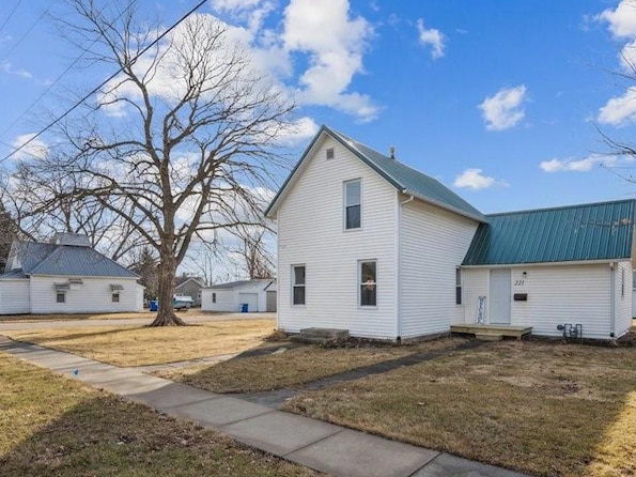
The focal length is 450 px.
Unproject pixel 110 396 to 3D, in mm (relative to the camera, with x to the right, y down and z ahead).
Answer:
(-3248, 2472, 7008)

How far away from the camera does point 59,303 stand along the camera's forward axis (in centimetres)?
3418

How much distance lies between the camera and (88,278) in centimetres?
3537

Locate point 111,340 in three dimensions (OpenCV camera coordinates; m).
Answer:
(-7.10, 3.52, 15.44)

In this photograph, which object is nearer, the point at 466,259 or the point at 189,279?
the point at 466,259

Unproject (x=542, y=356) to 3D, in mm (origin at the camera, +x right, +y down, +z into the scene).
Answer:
(5653, 2973, 11097)

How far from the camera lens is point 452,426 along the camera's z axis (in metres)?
5.33

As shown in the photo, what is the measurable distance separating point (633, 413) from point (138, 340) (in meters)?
14.2

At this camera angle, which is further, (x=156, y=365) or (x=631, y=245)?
(x=631, y=245)

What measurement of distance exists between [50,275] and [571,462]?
36817 mm

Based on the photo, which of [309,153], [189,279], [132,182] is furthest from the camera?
[189,279]

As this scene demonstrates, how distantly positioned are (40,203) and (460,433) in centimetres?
1794

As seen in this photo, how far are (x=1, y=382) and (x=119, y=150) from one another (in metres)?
14.8

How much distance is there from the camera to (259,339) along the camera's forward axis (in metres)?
15.3

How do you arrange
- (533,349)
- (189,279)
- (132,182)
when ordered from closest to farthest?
(533,349)
(132,182)
(189,279)

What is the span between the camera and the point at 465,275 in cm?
1669

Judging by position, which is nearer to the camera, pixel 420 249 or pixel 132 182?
pixel 420 249

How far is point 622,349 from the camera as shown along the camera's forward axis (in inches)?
500

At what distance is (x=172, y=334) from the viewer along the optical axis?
17923mm

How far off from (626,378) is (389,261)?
6.57 metres

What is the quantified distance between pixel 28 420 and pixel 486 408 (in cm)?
604

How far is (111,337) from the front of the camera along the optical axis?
16642 mm

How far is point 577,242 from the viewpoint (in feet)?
47.7
